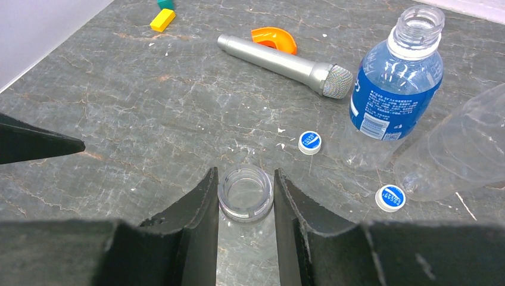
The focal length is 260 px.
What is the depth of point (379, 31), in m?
0.435
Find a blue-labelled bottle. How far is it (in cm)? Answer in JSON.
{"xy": [396, 89], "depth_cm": 19.1}
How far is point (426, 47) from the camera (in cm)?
17.2
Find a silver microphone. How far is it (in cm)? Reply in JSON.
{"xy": [280, 59], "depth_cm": 39.3}
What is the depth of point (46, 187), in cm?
38.3
